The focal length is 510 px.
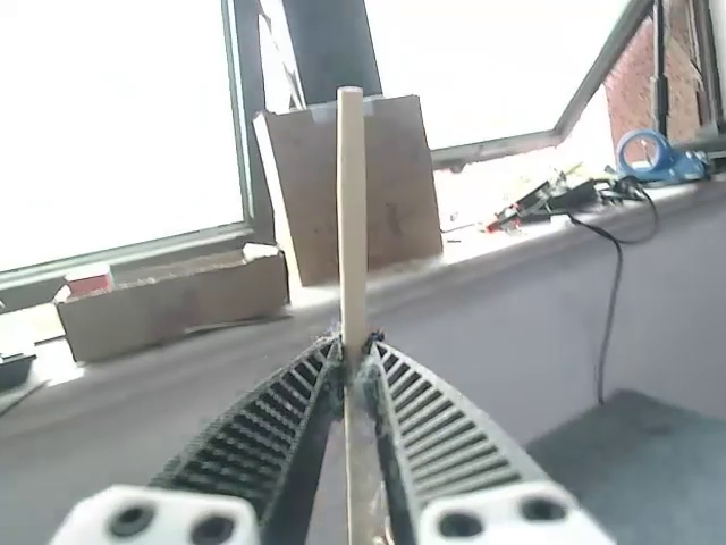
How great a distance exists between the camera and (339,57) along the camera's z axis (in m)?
0.654

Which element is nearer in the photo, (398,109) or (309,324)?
(309,324)

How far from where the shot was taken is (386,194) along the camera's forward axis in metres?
0.576

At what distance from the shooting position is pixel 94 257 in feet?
2.392

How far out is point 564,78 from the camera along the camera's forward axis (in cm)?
124.5

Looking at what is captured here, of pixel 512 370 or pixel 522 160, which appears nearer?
pixel 512 370

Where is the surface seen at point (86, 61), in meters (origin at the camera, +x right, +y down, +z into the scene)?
(-0.349, -0.264, 0.650)

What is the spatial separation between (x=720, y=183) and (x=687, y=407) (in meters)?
0.361

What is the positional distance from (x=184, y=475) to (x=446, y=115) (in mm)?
1116

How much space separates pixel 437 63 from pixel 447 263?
64.5 centimetres

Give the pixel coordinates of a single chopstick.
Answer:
[353, 217]

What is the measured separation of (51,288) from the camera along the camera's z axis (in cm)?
70.1

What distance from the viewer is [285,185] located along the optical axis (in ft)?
1.761

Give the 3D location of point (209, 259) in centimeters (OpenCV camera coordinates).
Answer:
(-17.0, -1.3, 56.9)

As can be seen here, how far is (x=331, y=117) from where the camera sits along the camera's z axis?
54.5 cm

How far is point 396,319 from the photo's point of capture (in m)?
0.548

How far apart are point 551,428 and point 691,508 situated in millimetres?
202
